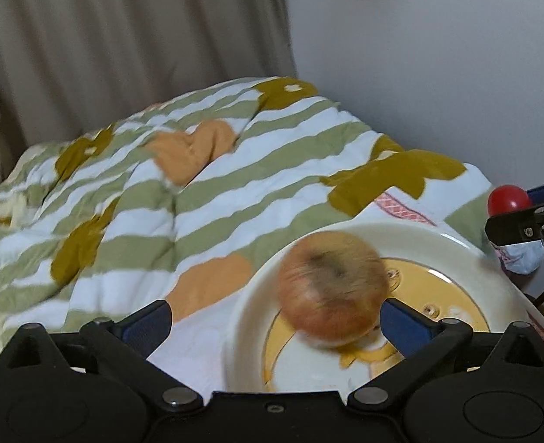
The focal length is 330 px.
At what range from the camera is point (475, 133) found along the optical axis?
61.3 centimetres

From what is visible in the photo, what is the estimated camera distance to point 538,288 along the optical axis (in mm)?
557

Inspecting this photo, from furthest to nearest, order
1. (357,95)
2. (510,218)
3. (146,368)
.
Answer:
(357,95) → (510,218) → (146,368)

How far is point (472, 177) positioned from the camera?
0.426m

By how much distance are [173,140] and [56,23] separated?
706 millimetres

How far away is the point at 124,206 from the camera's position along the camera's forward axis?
587mm

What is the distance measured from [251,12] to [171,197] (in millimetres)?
890

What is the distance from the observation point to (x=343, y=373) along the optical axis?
0.624 feet

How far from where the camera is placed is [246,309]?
20.6cm

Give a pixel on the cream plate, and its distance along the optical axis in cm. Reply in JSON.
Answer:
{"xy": [467, 261], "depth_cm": 20.9}

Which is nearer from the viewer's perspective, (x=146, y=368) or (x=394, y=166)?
(x=146, y=368)

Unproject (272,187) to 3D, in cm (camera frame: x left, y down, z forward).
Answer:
(0.0, -6.4, 61.9)

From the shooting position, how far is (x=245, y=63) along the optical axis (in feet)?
4.050

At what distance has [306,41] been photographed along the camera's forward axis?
101.5 centimetres

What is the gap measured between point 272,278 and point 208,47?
3.922ft

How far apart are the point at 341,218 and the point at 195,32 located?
3.327ft

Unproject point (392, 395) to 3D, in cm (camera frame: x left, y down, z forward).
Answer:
(-2.6, 3.8, 6.0)

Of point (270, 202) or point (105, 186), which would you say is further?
point (105, 186)
